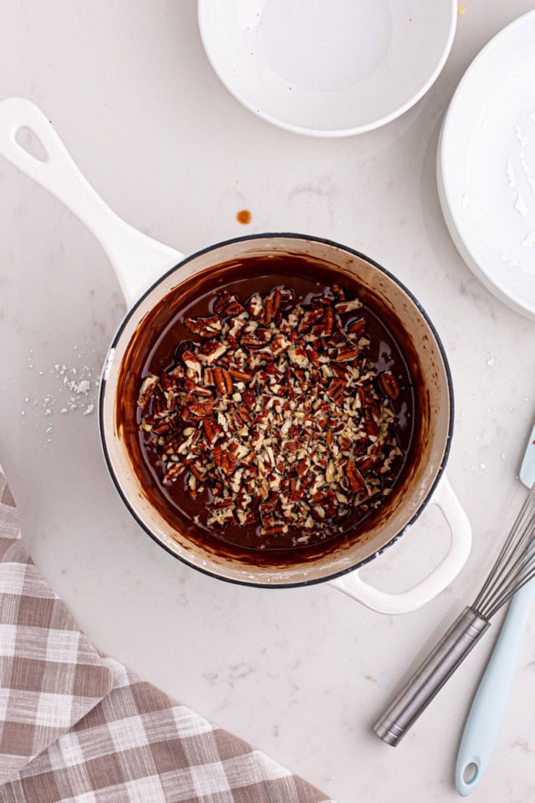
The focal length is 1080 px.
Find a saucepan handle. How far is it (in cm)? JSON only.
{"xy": [434, 576], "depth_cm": 62.3}
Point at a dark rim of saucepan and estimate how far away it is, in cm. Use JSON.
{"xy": [307, 239], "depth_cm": 61.0}
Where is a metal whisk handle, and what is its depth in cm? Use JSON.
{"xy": [430, 676], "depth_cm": 69.9}
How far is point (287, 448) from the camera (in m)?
0.660
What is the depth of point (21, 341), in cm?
71.1
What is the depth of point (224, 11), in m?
0.698
